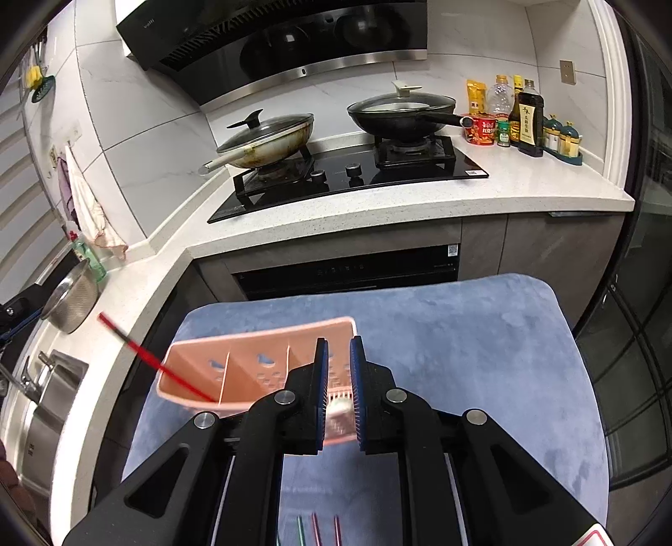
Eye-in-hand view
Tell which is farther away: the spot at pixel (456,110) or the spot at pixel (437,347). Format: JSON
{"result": "spot at pixel (456,110)"}
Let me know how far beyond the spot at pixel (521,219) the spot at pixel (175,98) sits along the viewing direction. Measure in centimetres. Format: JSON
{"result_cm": 16.0}
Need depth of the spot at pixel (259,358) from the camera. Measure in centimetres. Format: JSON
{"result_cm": 23.7}
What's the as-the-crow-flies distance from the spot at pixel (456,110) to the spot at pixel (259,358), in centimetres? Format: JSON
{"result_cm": 108.2}
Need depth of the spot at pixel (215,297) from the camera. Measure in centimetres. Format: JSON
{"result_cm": 73.1}
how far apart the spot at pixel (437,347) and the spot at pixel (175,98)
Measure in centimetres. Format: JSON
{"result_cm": 112.1}
